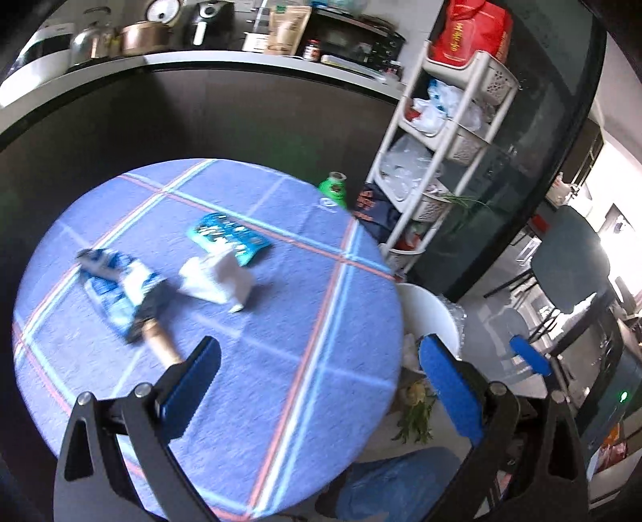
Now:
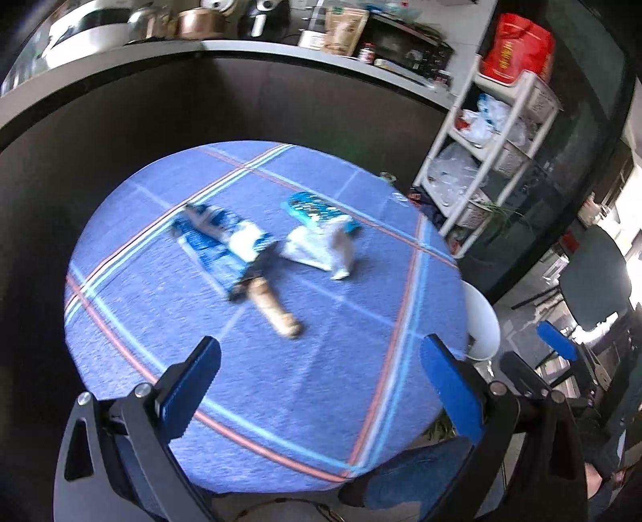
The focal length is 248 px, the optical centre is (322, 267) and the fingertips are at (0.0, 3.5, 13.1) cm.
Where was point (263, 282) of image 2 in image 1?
[154, 323]
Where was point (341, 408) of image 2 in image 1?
[234, 453]
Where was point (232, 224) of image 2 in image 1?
[124, 266]
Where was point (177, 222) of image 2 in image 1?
[81, 269]
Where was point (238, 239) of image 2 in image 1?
[129, 281]
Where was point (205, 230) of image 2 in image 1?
[103, 274]
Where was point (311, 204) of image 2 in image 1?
[216, 228]
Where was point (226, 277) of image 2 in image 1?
[122, 321]
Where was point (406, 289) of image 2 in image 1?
[319, 314]
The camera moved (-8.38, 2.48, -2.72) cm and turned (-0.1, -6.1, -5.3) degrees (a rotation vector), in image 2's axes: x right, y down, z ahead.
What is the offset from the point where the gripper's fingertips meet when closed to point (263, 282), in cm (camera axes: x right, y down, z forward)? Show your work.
Match in image 1: (154, 323)
Lens distortion: too large to triangulate
Depth ~ 22.7 cm
Right of the camera = (x - centre x) * depth / focal length = (263 - 322) * 22.7 / 248 = -5.4 cm
Down from the camera = (y - centre y) * depth / focal length = (282 - 267) * 22.7 / 248 = 1.4 cm
Offset = (right, down, depth) - fingertips = (-5.4, 1.4, 22.7) - (0.0, 3.5, 13.1) = (-5.4, -2.1, 9.6) cm
If I closed now, would that point be between the fingertips? no
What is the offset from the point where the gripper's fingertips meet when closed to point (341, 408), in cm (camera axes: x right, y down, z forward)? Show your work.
Match in image 1: (234, 453)
Lens distortion: too large to triangulate
Depth ~ 18.3 cm
Right of the camera ~ 1.6 cm
Down from the camera ~ 11.9 cm
Offset = (right, down, depth) - fingertips = (1.6, 11.9, 18.3) - (0.0, 3.5, 13.1) = (1.6, 8.4, 5.2) cm
If I closed now, would that point be between the fingertips? no
